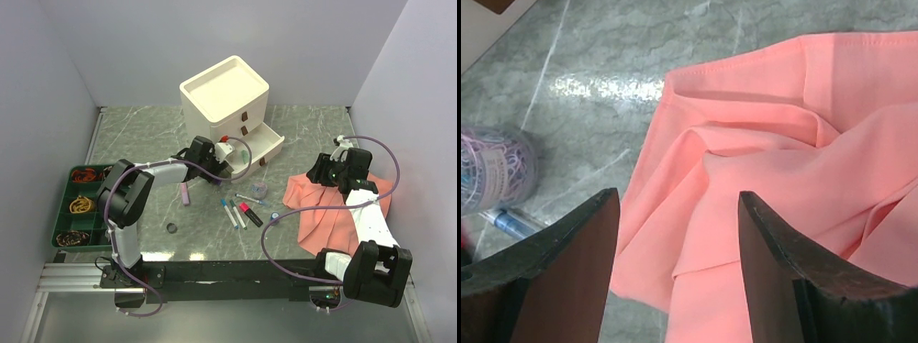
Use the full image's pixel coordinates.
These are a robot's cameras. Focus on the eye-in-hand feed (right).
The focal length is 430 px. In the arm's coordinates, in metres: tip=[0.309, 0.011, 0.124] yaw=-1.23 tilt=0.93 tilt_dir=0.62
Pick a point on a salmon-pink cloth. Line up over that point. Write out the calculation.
Salmon-pink cloth: at (826, 159)
Where the gripper would land: (726, 185)
Gap right in the picture ~ 0.045 m
Gap up in the picture ~ 0.011 m
Picture right, in the arm's axes = (cos(yaw), sin(yaw)) = (cos(-1.23), sin(-1.23)) = (0.334, -0.942)
Picture up, in the arm's axes = (-sin(yaw), cos(yaw)) = (0.942, 0.334)
Move = gap right * picture right + gap up * picture up = 0.045 * (0.334, -0.942) + 0.011 * (0.942, 0.334) = (0.025, -0.039) m
Goal = tip + move = (0.309, 0.011) + (0.025, -0.039) = (0.334, -0.028) m
Length of the move = sqrt(0.025**2 + (-0.039)**2) = 0.046 m
Lined up before moving (within 0.02 m)? 0.046 >= 0.02, so no
